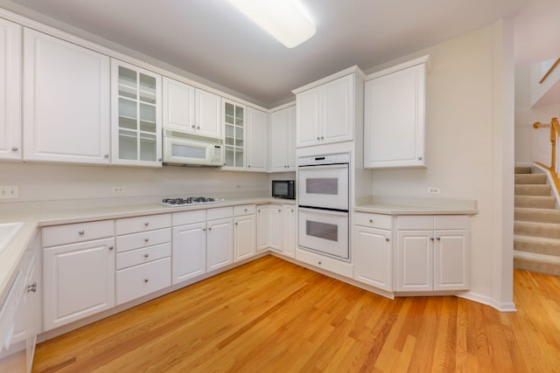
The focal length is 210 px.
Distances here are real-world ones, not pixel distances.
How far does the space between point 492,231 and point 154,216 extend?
10.7 feet

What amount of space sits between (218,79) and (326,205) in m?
2.39

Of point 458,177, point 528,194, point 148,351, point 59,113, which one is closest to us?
point 148,351

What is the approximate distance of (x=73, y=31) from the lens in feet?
6.67

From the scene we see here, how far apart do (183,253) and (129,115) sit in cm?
155

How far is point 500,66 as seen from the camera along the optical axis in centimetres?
195

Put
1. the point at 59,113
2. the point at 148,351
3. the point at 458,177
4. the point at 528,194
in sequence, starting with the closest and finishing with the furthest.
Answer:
the point at 148,351 → the point at 59,113 → the point at 458,177 → the point at 528,194

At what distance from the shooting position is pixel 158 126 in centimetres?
233

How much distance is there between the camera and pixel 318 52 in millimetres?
2449

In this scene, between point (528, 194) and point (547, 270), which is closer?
point (547, 270)

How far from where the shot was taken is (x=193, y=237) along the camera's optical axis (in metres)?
2.35

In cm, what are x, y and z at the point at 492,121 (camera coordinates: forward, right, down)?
(203, 205, -63)

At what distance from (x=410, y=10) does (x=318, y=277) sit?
9.41 feet

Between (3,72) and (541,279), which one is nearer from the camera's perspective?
(3,72)

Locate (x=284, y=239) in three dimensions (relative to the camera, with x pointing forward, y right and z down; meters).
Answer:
(3.04, 0.07, 0.77)

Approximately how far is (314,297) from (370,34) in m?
2.76

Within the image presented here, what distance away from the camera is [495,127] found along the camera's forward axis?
1.99 metres

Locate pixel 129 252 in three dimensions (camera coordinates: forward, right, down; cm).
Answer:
(189, -135, 60)

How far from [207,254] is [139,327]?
89cm

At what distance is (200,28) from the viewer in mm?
2043

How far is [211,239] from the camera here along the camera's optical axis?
2.51 meters

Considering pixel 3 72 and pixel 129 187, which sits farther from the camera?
pixel 129 187

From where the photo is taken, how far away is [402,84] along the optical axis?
225cm
